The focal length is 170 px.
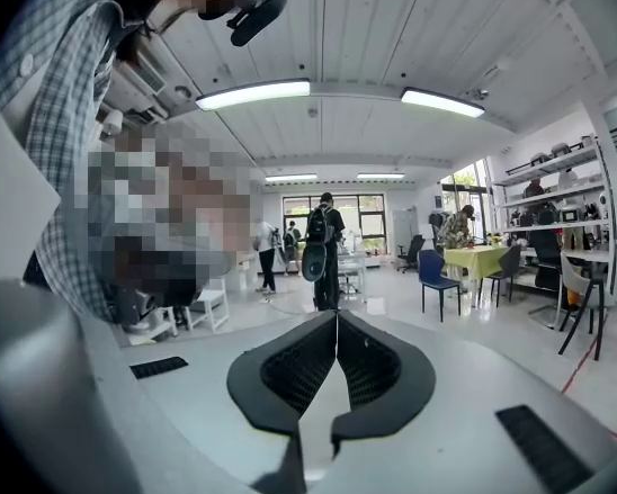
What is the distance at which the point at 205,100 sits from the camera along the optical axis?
4.268 ft

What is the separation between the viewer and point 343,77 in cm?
136.4

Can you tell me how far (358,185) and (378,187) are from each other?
0.625 m

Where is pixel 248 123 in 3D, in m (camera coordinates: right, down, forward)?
(-1.008, -1.899, 2.254)

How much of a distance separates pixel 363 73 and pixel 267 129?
68.41 inches

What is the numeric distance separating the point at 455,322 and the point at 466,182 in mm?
5066

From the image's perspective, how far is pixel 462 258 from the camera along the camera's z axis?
1.767 meters

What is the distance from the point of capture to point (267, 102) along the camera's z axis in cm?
184.0

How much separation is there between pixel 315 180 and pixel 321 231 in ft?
10.242

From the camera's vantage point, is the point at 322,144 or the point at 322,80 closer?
the point at 322,80

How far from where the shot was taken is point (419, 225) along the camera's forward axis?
4508mm

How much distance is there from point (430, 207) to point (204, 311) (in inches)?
245.52

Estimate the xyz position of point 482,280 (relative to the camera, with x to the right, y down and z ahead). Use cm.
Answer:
(234.0, 53.9, 162.7)

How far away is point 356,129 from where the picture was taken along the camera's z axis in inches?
94.53

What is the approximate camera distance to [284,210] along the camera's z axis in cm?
483.8

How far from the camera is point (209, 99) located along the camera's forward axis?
1.295 meters

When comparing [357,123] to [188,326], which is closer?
[188,326]

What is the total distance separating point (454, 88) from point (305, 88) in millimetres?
1899

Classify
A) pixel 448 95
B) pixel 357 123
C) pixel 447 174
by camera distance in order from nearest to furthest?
1. pixel 448 95
2. pixel 357 123
3. pixel 447 174

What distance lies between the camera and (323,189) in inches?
186.83

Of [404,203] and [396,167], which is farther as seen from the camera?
[404,203]

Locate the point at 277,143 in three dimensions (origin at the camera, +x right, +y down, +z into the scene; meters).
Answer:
(-0.634, -1.930, 2.893)

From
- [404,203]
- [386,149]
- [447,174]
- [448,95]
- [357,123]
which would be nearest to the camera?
[448,95]
